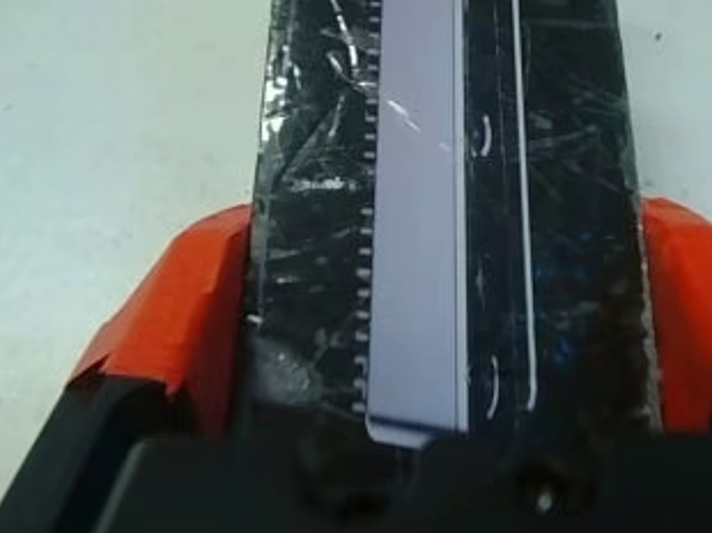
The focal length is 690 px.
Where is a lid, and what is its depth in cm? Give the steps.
Pixel: (449, 5)
Opposite edges: (260, 143), (630, 143)
Size in the image = 630 − 260 = 370 px
Real size ≈ 6.2 cm
Depth = focal length × real size ÷ size in the image = 690 × 6.2 ÷ 370 = 11.6 cm
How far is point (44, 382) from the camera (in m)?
0.114
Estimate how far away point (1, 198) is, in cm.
12.9
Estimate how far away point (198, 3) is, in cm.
15.9
